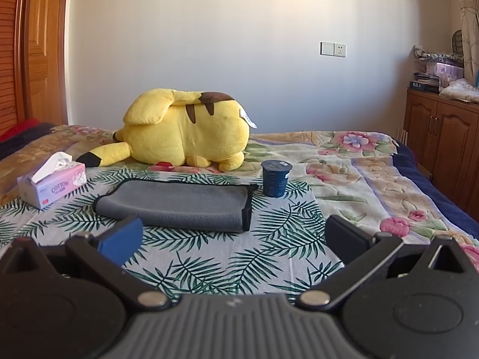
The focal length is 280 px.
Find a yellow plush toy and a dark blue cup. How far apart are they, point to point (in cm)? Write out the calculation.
Yellow plush toy: at (176, 128), depth ≈ 77.2 cm
Dark blue cup: at (276, 171), depth ≈ 56.6 cm
Offset across the image ≈ 27.2 cm
Depth offset = 77.2 - 56.6 = 20.6 cm
Straight-line distance = √(offset across the image² + depth offset²) = √(27.2² + 20.6²) = 34.1 cm
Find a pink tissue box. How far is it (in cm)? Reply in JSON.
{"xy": [54, 187], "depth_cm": 49.0}
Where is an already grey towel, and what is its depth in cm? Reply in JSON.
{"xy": [162, 203], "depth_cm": 51.5}
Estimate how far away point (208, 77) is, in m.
1.732
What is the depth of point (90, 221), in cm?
44.4
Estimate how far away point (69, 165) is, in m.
0.554
